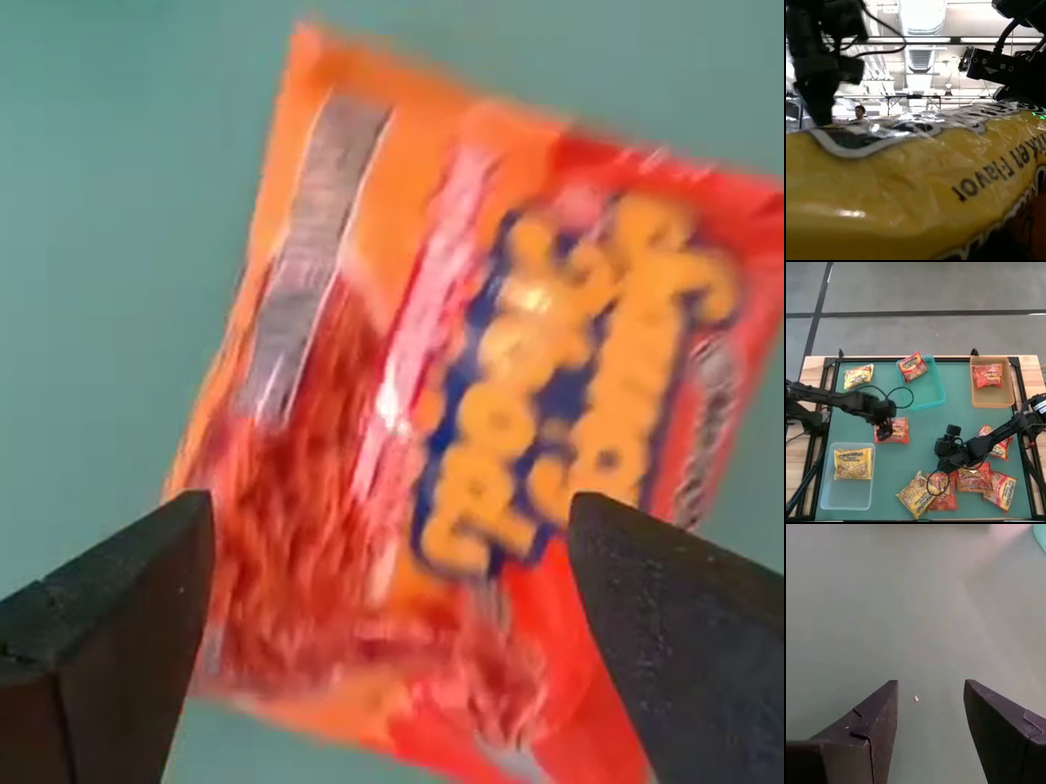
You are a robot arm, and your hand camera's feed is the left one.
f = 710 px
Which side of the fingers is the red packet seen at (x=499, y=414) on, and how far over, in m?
0.024 m to the right
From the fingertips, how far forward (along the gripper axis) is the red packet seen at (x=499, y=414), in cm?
3.7 cm
